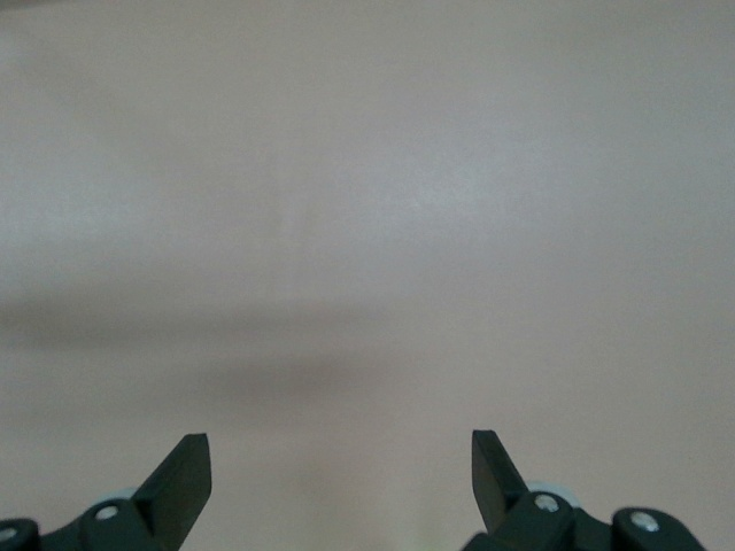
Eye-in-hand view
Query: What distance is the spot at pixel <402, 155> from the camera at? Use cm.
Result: 65.3
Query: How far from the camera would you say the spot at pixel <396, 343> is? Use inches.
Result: 26.8
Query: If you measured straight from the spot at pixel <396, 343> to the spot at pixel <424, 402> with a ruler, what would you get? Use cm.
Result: 10.2
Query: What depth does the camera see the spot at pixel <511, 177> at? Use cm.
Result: 65.2
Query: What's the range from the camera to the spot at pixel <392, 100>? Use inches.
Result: 25.4
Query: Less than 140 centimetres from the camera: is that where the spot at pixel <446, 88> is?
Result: Yes.
